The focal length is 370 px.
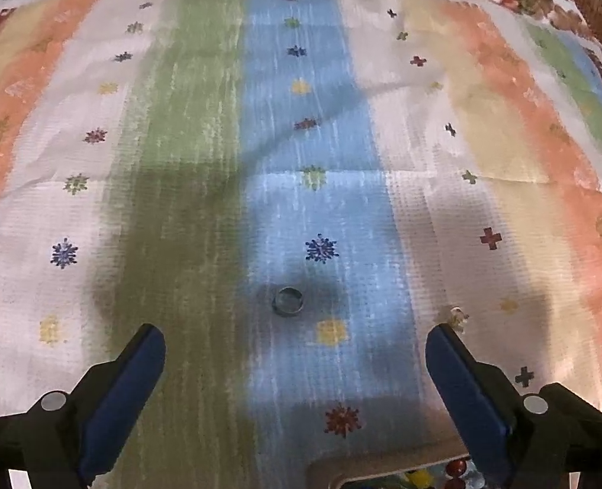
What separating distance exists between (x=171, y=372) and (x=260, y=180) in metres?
0.150

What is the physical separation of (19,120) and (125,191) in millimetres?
171

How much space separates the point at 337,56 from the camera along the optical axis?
0.350 meters

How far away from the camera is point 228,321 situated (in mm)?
220

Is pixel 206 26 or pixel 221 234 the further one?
pixel 206 26

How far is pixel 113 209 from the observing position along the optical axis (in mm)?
240

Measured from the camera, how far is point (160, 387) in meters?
0.193

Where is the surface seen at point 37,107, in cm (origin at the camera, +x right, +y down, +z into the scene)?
(-26.3, -13.5, 27.5)

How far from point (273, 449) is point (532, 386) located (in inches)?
7.51

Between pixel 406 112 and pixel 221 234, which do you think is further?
pixel 406 112

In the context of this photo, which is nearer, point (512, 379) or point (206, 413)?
point (206, 413)

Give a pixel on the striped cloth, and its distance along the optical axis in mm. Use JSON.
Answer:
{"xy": [496, 127], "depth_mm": 334}

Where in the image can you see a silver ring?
[289, 300]

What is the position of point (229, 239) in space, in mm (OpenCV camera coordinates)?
(-49, -4, 246)

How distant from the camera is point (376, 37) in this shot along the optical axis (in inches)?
14.84

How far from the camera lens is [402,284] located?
0.802ft

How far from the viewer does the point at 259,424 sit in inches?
7.56

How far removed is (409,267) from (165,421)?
0.190 metres

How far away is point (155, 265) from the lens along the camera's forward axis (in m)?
0.228
